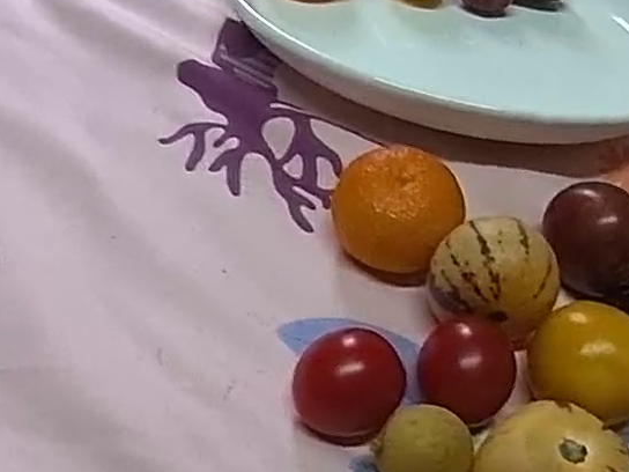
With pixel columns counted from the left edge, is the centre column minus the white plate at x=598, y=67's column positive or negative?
Negative
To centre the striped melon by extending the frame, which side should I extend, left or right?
Right
